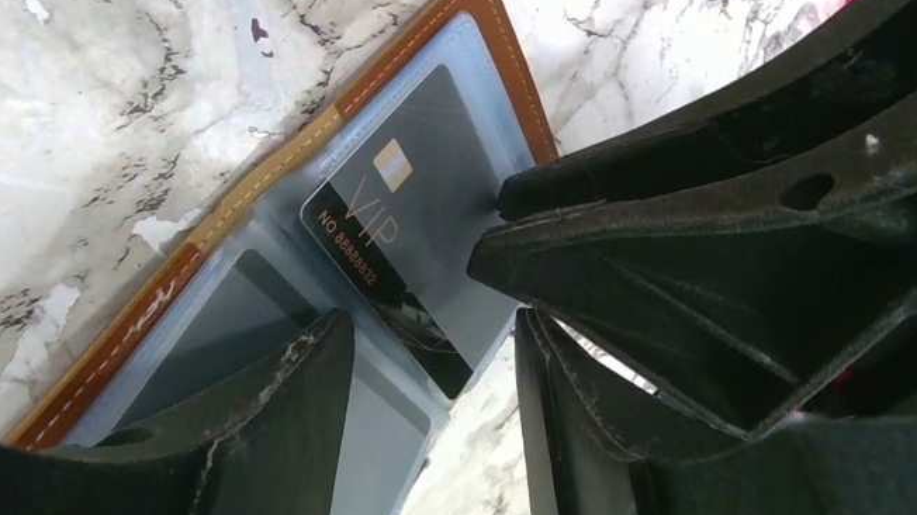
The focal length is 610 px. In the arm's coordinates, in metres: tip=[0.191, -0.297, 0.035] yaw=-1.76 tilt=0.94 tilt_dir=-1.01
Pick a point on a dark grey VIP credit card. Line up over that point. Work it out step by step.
Dark grey VIP credit card: pixel (400, 210)
Where the gripper would land: (394, 304)
Gap right in the image ≈ 0.002 m
Gap up in the image ≈ 0.025 m
Image right, in the arm's axes = (cos(yaw), sin(yaw)) = (cos(-1.76), sin(-1.76)) = (-0.188, -0.982)
Image up, in the arm's axes = (-sin(yaw), cos(yaw)) = (0.982, -0.188)
Move = gap right · image right + gap up · image up = 0.002 · (-0.188, -0.982) + 0.025 · (0.982, -0.188) = (0.024, -0.007) m
Target = tip + move = (0.191, -0.297) + (0.024, -0.007) = (0.215, -0.304) m
Length of the move = √(0.024² + (-0.007)²) = 0.025 m
Lined up before the move (within 0.02 m)? 0.025 ≥ 0.02, so no
